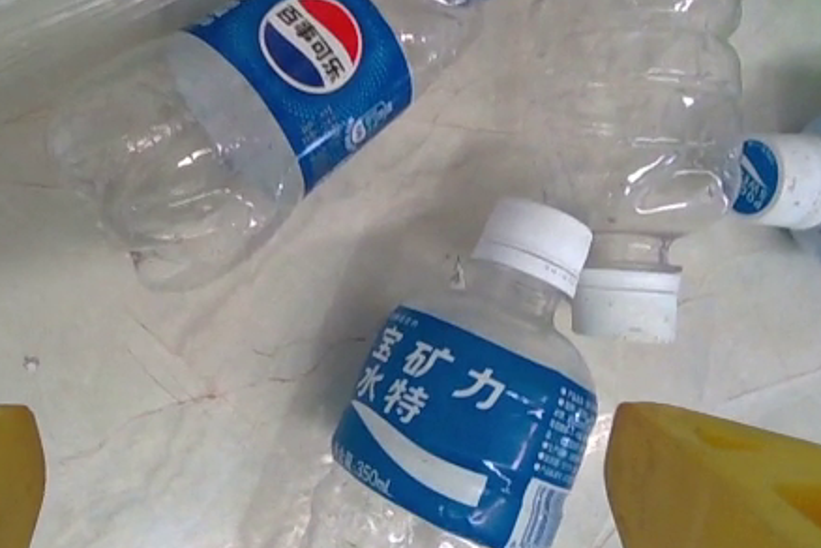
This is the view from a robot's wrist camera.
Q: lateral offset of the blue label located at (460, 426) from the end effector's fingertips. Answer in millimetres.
Right by 34 mm.

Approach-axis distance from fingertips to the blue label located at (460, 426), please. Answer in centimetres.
Around 6.4 cm.

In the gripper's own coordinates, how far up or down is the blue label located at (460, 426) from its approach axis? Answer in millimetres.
Down by 63 mm.

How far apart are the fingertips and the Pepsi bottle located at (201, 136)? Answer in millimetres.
Around 98 mm.

